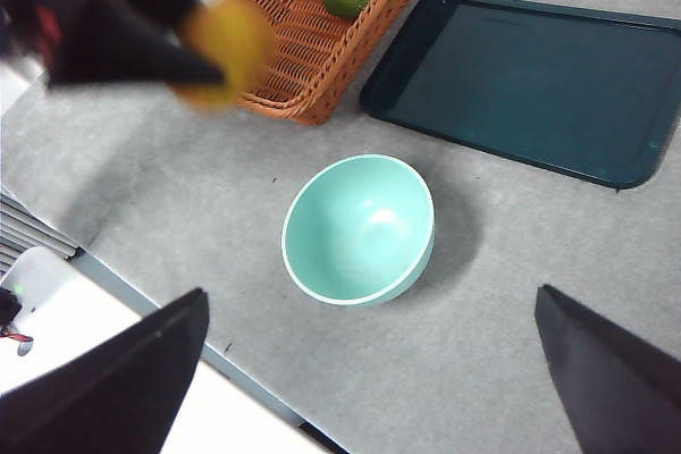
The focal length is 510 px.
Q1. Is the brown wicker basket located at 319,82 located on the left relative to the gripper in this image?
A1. Yes

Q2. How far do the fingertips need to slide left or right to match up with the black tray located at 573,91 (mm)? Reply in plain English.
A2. The side offset from the fingertips to the black tray located at 573,91 works out to 167mm right.

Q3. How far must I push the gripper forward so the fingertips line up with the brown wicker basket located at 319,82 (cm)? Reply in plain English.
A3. Along the tool axis, the brown wicker basket located at 319,82 sits beyond the tool tip by 35.0cm.

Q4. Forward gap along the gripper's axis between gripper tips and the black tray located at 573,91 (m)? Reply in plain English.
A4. The forward offset of the black tray located at 573,91 from the gripper's fingertips along the approach axis is 0.320m.

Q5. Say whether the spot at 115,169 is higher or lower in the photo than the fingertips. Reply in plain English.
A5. In the photo, the spot at 115,169 appears higher than the fingertips.

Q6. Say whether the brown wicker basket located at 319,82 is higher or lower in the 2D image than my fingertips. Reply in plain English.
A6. The brown wicker basket located at 319,82 is higher in the 2D image.

